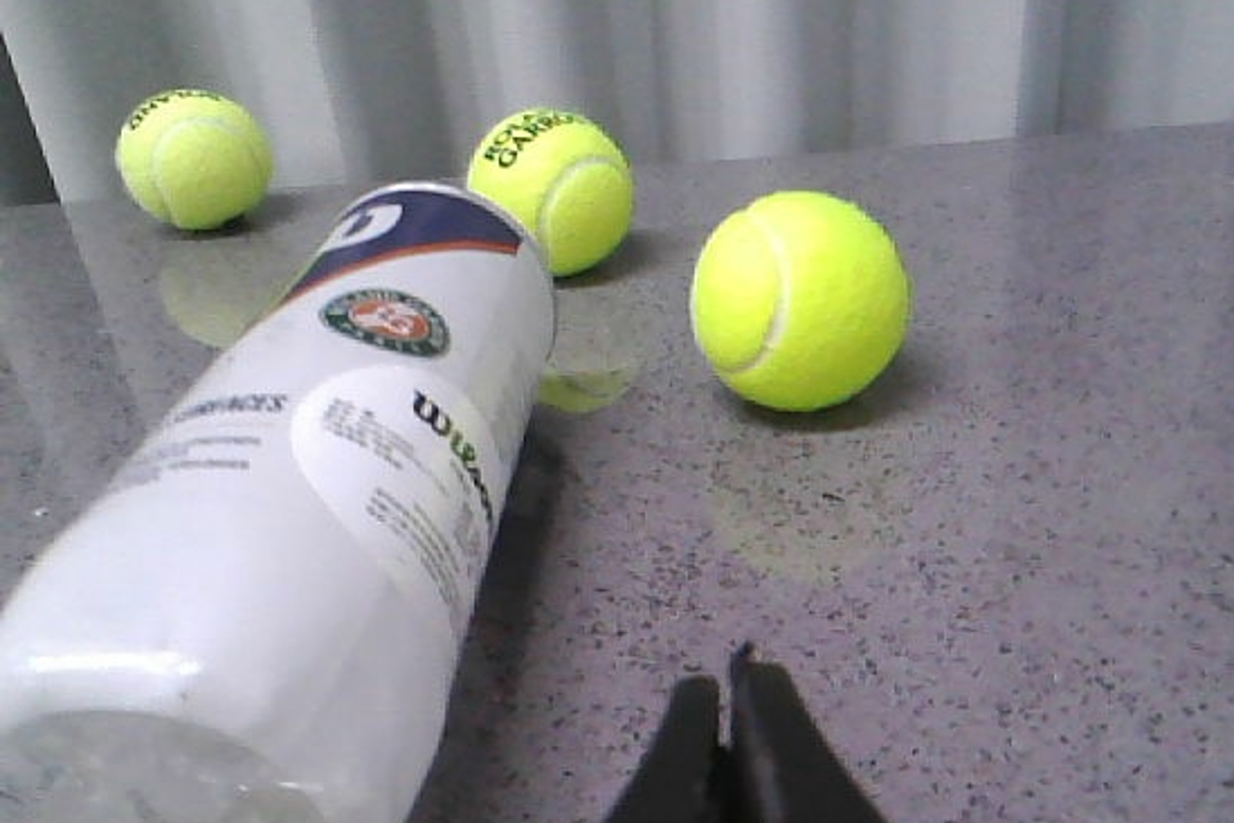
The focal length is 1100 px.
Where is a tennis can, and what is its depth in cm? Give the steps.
Position in the image: (318, 547)
Endpoints: (95, 504), (472, 613)
Size in the image = sqrt((472 - 95)^2 + (613 - 504)^2) = 392 px
Physical size ≈ 6.8 cm
Distance from the camera = focal length * physical size / size in the image = 1100 * 6.8 / 392 = 19.1 cm
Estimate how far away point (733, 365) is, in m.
0.329
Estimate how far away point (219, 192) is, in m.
0.533
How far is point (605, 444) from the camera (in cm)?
34.1
